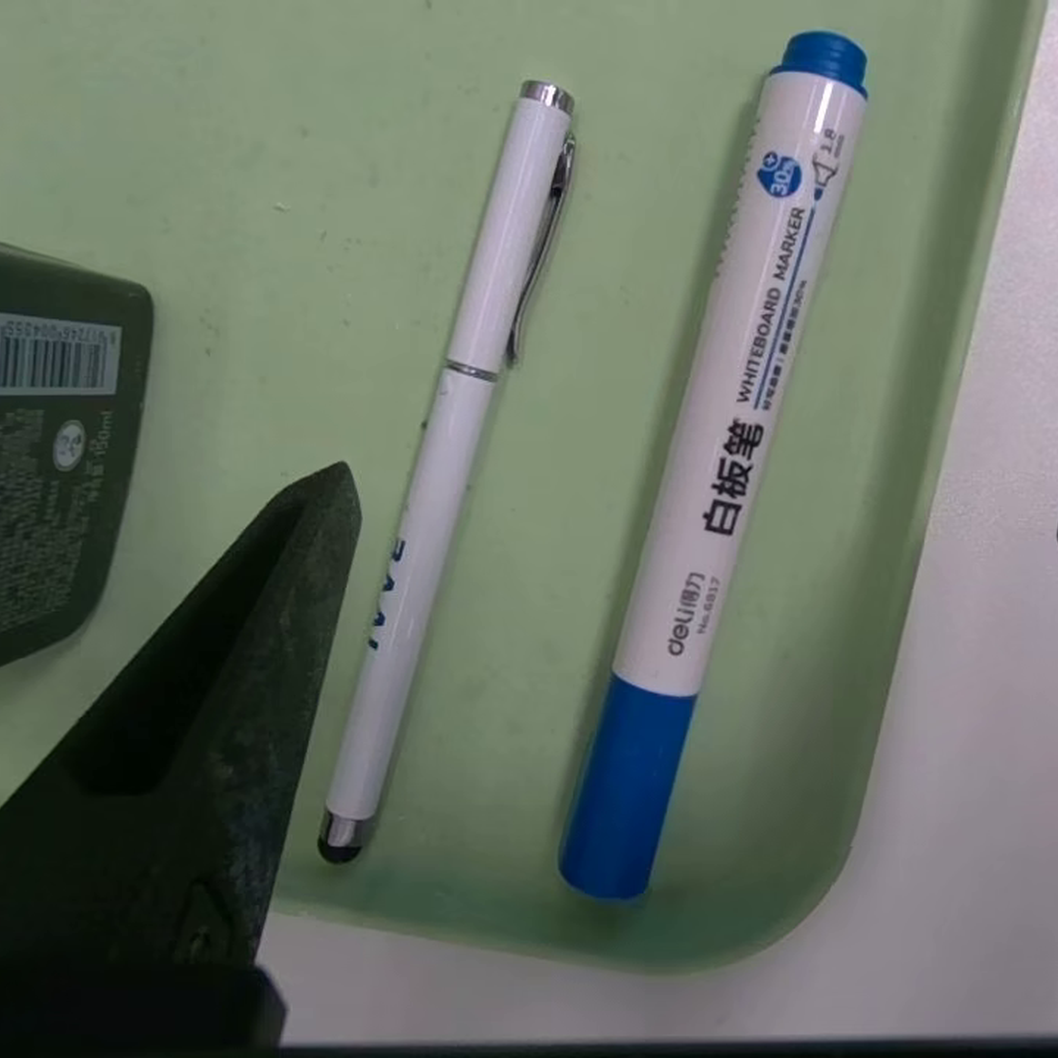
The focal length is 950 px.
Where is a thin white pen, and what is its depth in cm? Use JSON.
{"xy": [470, 397], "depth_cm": 15.5}
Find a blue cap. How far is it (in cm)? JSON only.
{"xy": [631, 788], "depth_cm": 15.8}
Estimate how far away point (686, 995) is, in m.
0.181
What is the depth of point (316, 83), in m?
0.155
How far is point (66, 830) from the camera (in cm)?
6.9
